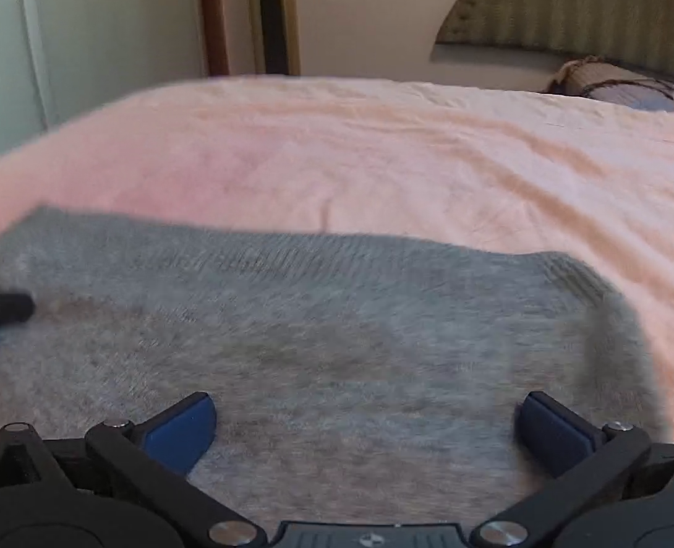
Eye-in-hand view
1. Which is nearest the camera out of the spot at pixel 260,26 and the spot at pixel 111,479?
the spot at pixel 111,479
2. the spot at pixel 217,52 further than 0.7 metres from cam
yes
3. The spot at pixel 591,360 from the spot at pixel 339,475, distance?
0.102 metres
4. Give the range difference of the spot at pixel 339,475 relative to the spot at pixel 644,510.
0.080 metres
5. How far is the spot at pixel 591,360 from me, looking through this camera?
0.153 metres
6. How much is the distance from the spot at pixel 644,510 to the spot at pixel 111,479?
0.091 metres
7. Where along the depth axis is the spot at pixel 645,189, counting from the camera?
0.293 metres
